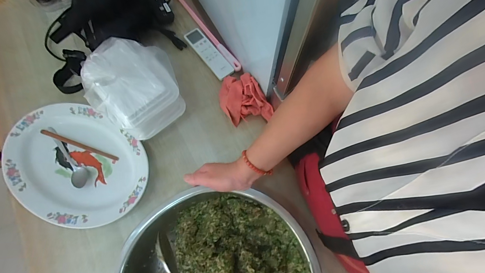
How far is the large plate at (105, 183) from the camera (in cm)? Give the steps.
Edges: (1, 165), (149, 165)
Actual size across the view ≈ 33.5 cm
Size in the image = 149 - 1 = 148 px
Focal length ≈ 230 px
Distance from the camera = focal length · actual size / size in the image = 230 · 33.5 / 148 = 52.1 cm
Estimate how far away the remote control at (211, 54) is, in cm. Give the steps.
Edges: (190, 31), (227, 75)
Actual size across the view ≈ 15.6 cm
Size in the image = √((227 - 190)² + (75 - 31)²) = 57 px
Distance from the camera = focal length · actual size / size in the image = 230 · 15.6 / 57 = 62.9 cm
